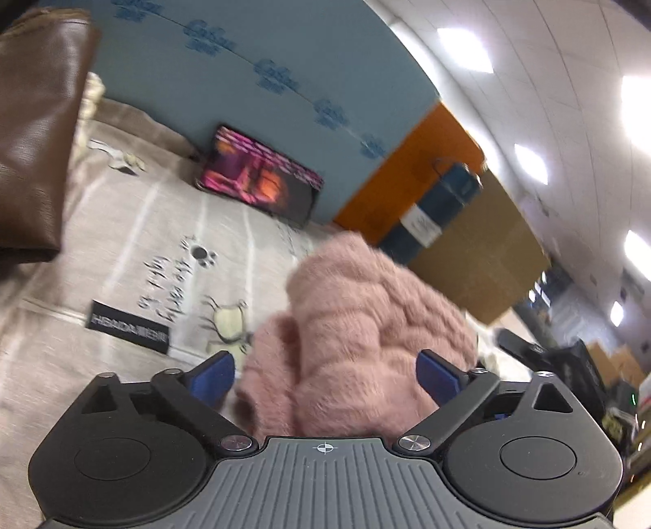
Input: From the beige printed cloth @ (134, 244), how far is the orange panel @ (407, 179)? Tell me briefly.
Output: I get 421 mm.
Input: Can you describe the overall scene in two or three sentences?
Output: A dark two-jawed gripper reaches over a pale, striped fabric printed with small cartoon drawings, with a fluffy pink bundle between its jaws. A phone-like device with a colourful screen, a brown leather-look item and a dark blue cylinder are nearby, with a blue panel behind them. Bright ceiling lights shine over the room at the upper right.
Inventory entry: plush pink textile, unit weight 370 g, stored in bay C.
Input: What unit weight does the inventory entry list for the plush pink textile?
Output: The entry lists a unit weight of 370 g.
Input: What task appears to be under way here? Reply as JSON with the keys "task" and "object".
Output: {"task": "grasping or placing a soft item on a fabric-covered surface", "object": "fluffy pink bundle"}
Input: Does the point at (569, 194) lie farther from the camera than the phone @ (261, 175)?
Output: yes
